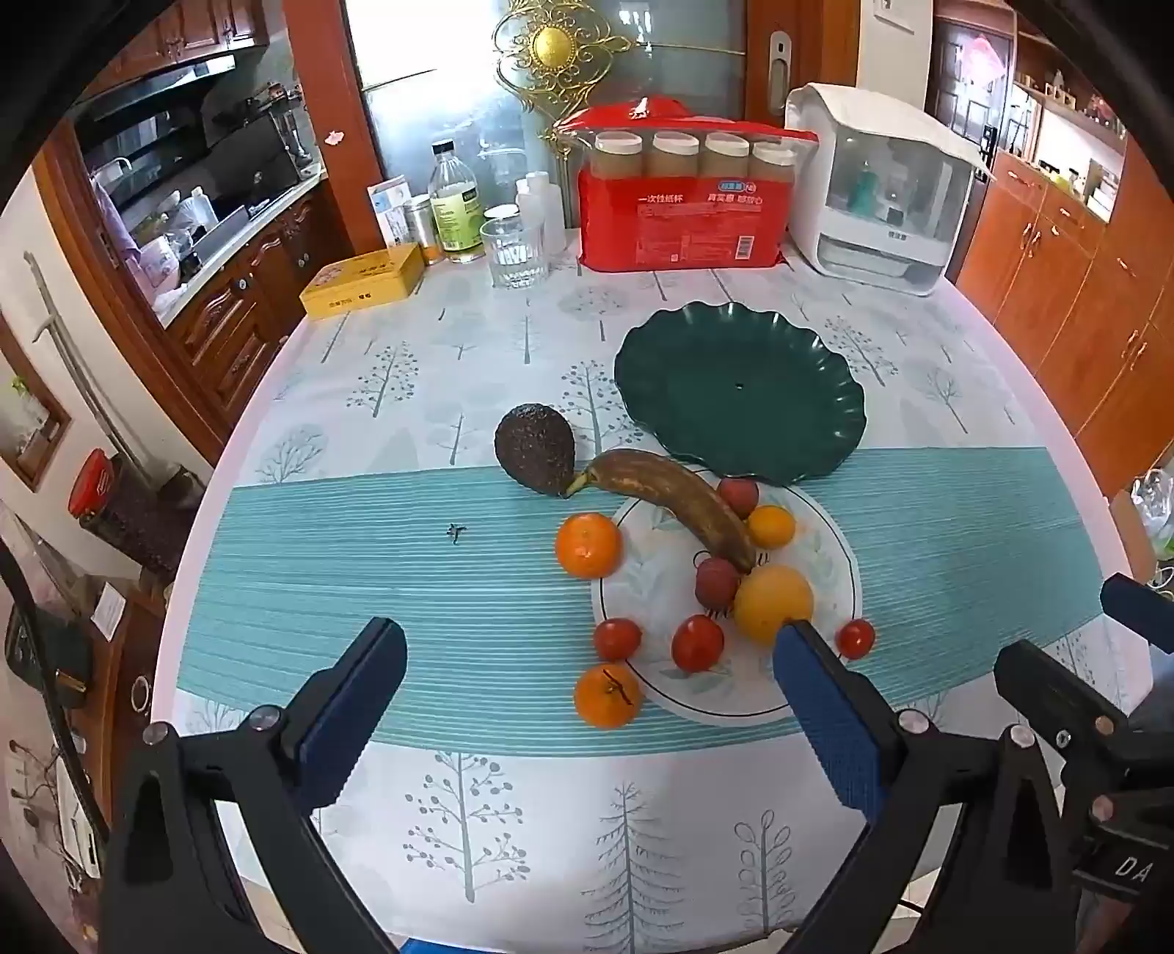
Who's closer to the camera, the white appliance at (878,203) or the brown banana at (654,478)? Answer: The brown banana is closer.
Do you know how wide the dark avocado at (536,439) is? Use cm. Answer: Around 6.0 cm, I'd say.
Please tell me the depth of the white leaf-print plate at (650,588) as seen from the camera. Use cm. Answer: Looks like 31.1 cm.
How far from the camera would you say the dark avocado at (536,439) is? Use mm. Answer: It's roughly 324 mm from the lens.
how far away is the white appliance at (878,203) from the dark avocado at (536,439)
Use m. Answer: ~0.595 m
